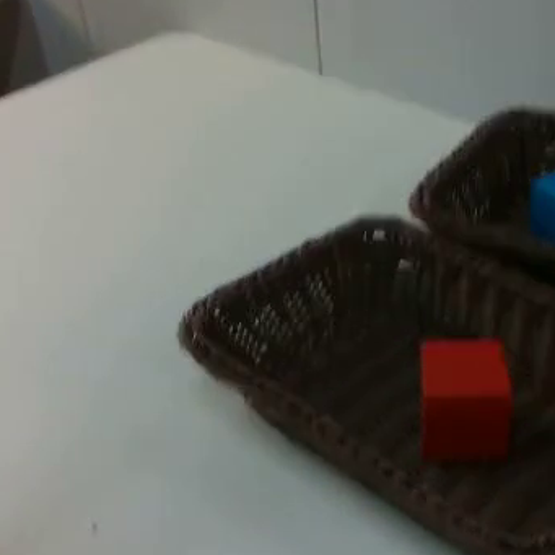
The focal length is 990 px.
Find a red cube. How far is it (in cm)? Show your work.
Position in the image: (467, 388)
Edges: (467, 340), (467, 461)
Apparent size = 461 − 340 = 121 px
True size ≈ 7.0 cm
Depth = focal length × true size / apparent size = 990 × 7.0 / 121 = 57.3 cm
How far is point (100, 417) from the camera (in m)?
0.63
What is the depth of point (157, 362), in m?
0.67
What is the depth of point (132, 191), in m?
0.85
